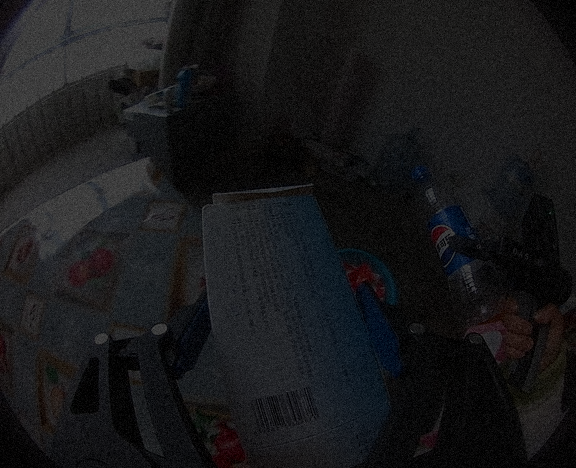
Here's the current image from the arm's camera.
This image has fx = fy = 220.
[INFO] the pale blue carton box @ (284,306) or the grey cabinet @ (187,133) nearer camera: The pale blue carton box
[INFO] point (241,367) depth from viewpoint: 7.5cm
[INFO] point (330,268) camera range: 10.9cm
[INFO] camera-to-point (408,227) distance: 117.7cm
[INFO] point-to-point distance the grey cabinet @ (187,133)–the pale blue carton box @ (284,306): 106.3cm
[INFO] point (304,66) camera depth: 119.0cm
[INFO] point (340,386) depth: 7.3cm
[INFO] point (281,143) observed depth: 127.7cm
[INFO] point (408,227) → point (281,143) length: 91.2cm
